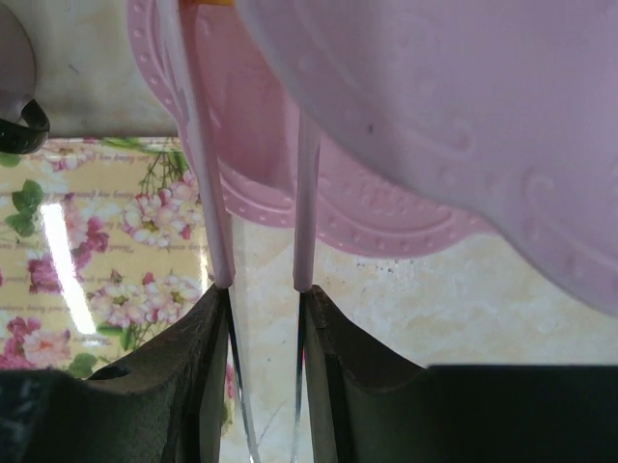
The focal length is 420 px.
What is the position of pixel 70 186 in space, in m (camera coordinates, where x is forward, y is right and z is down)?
(0.252, -0.151, -0.028)

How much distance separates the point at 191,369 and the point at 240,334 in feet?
0.720

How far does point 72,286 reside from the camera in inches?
10.52

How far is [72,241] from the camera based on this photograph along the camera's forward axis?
0.260 meters

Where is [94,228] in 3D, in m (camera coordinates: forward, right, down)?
(0.259, -0.139, -0.002)

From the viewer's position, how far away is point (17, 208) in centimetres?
25.2

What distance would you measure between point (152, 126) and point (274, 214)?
0.092m

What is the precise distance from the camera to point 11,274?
0.262 meters

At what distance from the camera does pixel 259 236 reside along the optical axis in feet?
0.894

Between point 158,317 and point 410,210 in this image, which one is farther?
point 158,317

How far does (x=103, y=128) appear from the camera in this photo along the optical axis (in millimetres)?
246

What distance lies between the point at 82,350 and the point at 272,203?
0.172 meters

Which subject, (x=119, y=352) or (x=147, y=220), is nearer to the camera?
(x=147, y=220)

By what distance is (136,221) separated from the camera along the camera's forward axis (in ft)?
0.855

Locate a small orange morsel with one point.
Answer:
(209,2)

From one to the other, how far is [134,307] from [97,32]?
6.79 inches

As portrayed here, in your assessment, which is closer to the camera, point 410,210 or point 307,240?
point 307,240

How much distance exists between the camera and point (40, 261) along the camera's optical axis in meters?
0.261
